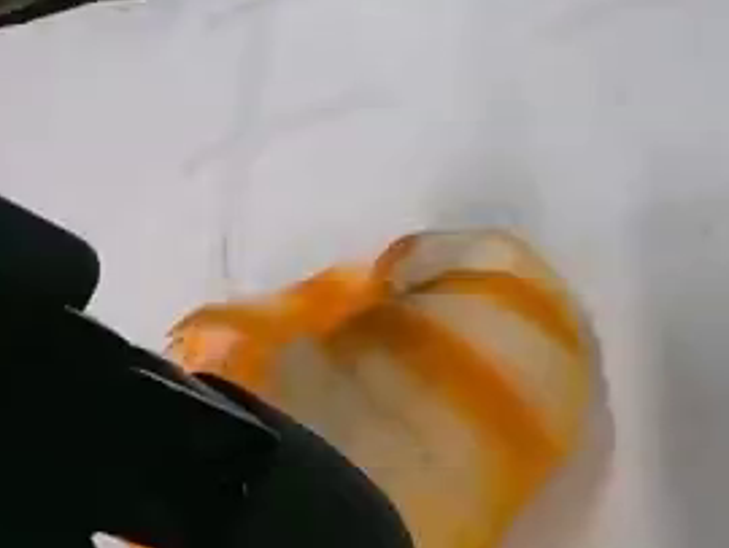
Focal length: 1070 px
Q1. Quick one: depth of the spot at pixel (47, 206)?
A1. approximately 41 centimeters

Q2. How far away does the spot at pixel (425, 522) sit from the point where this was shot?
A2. approximately 20 centimeters

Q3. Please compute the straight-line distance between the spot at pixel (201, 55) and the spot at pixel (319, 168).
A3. approximately 12 centimeters

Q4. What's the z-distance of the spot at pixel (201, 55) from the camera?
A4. approximately 44 centimeters

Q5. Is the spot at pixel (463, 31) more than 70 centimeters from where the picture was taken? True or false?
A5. false

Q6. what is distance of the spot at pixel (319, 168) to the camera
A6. approximately 35 centimeters

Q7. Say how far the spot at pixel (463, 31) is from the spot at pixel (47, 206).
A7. approximately 17 centimeters

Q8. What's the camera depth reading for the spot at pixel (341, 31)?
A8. approximately 40 centimeters

